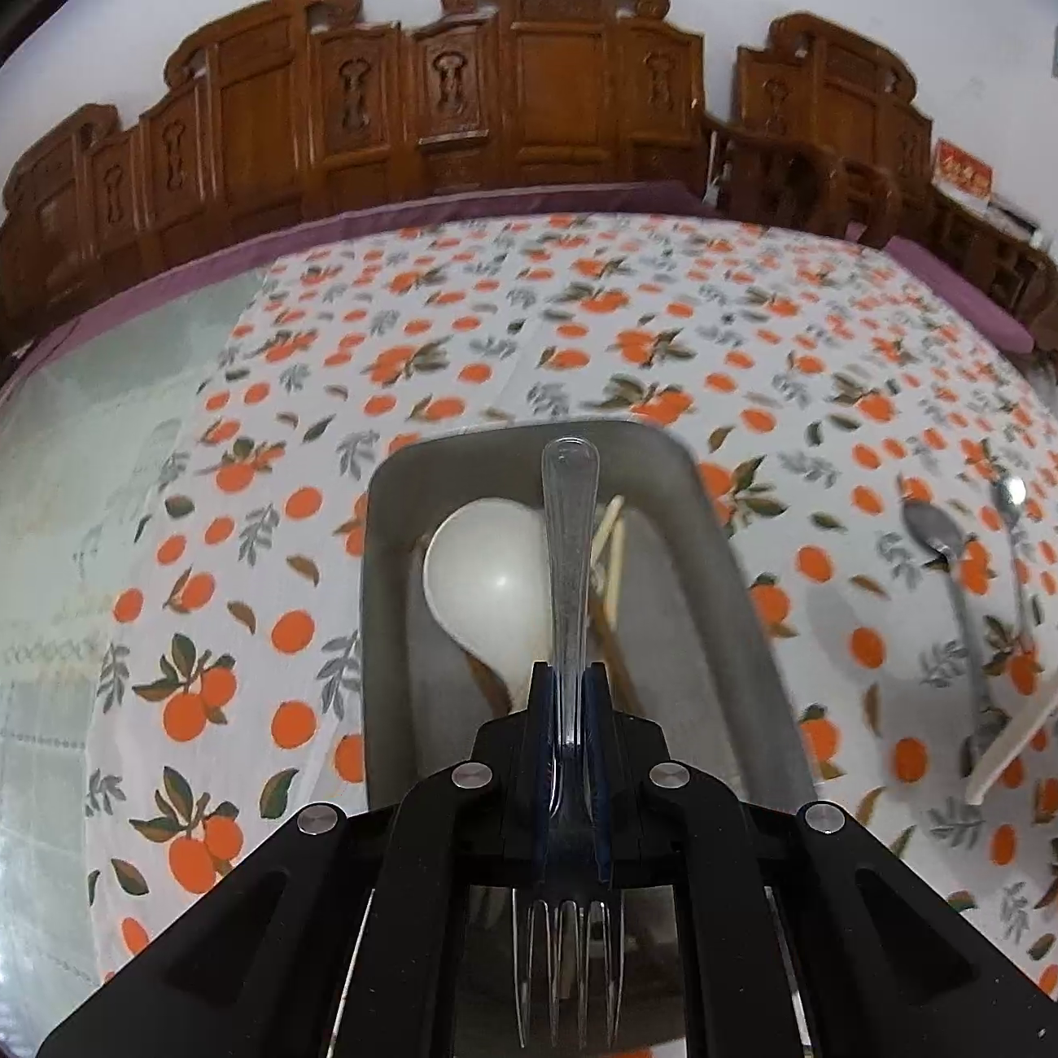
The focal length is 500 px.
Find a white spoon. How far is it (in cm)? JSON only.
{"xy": [490, 570], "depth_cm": 18.7}
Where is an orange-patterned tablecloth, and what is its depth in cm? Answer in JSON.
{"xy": [653, 326], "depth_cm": 33.8}
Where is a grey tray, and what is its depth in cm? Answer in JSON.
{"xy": [726, 570], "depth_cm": 16.7}
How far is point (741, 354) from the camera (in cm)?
32.6
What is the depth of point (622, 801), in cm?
7.8
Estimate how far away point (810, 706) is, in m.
0.184
